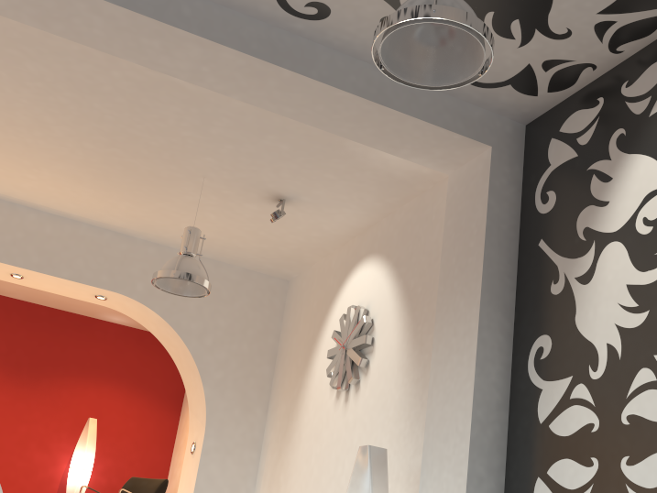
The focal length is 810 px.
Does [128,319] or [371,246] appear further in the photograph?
[128,319]

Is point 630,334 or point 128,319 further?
point 128,319

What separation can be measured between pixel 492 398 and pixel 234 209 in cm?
275

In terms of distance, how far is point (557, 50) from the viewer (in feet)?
12.3

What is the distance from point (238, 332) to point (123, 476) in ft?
10.5

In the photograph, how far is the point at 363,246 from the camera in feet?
19.3

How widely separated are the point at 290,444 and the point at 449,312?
245 centimetres

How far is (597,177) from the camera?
3671 mm

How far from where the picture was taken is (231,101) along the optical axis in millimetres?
4510

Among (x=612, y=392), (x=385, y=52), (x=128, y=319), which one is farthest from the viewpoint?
(x=128, y=319)

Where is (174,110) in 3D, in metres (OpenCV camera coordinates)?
(-0.89, -0.78, 4.68)

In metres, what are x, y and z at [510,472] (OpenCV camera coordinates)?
(0.81, 1.01, 3.63)

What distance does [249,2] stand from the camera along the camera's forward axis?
3699mm

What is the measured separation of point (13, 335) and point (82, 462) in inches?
63.4

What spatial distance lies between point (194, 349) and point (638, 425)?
13.9ft

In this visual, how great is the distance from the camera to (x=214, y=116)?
469cm

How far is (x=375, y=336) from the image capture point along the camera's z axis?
17.3ft

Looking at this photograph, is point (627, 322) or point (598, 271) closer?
point (627, 322)

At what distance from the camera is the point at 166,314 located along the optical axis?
6.62 m

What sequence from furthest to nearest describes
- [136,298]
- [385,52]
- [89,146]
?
[136,298]
[89,146]
[385,52]

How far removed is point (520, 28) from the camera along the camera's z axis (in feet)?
11.9

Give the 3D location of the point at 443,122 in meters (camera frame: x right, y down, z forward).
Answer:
(0.58, -0.62, 4.11)

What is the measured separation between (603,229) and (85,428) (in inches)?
267
